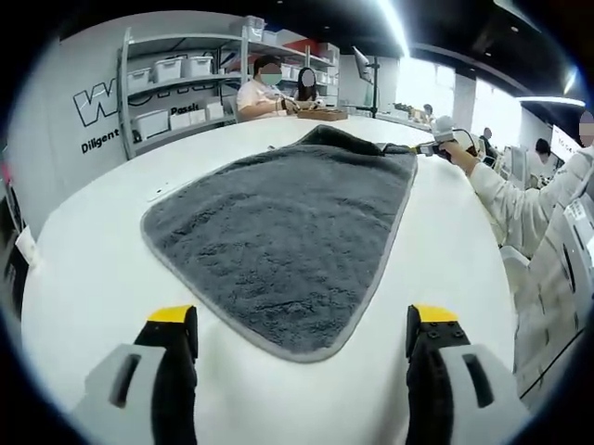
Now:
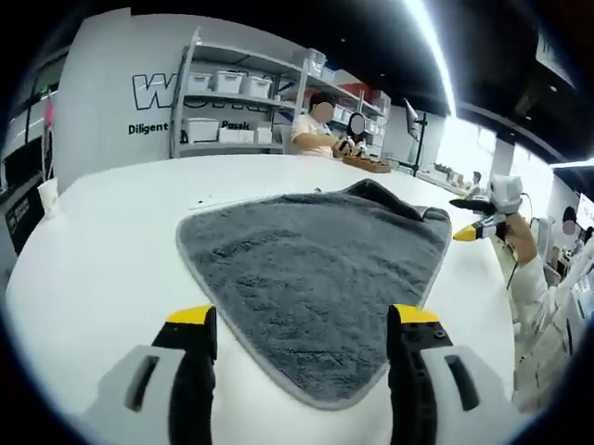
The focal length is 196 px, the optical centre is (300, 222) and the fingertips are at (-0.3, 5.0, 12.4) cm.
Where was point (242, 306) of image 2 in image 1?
[207, 275]
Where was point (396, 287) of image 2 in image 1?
[361, 224]
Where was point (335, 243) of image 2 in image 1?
[291, 193]
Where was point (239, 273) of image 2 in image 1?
[201, 246]
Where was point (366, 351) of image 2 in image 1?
[337, 294]
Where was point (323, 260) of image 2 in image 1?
[280, 212]
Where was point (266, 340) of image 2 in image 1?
[234, 302]
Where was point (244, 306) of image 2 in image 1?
[209, 274]
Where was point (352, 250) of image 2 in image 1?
[309, 197]
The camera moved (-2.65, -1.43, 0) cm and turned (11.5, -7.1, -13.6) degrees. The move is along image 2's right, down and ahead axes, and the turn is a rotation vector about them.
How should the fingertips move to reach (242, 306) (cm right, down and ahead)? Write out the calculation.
Same point in image 1: (207, 275)
Lens distortion: too large to triangulate
Estimated depth ≈ 16.0 cm
Right of the camera ≈ -5.2 cm
Down from the camera ≈ 7.6 cm
Offset = (right, down, depth) - fingertips = (-5.2, 7.6, 16.0) - (-0.3, 5.0, 12.4) = (-4.9, 2.6, 3.6) cm
Between the fingers? no
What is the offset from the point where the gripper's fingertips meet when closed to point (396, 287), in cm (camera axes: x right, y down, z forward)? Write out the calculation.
Same point in image 1: (361, 224)
Lens distortion: too large to triangulate
Estimated depth ≈ 21.2 cm
Right of the camera ≈ 11.9 cm
Down from the camera ≈ 8.1 cm
Offset = (right, down, depth) - fingertips = (11.9, 8.1, 21.2) - (-0.3, 5.0, 12.4) = (12.2, 3.1, 8.8) cm
Between the fingers? no
